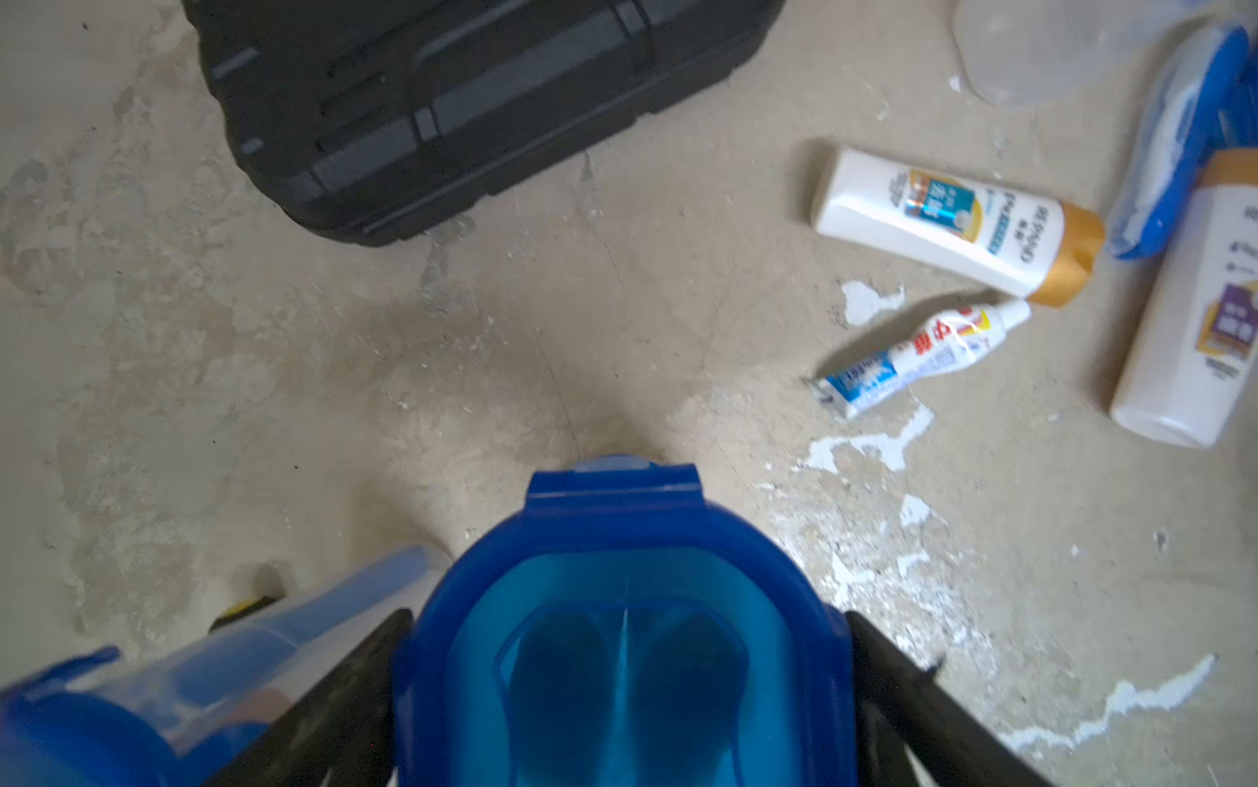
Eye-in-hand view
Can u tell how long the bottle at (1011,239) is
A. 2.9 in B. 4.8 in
B. 4.8 in
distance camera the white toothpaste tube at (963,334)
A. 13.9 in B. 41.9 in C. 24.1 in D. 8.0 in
D. 8.0 in
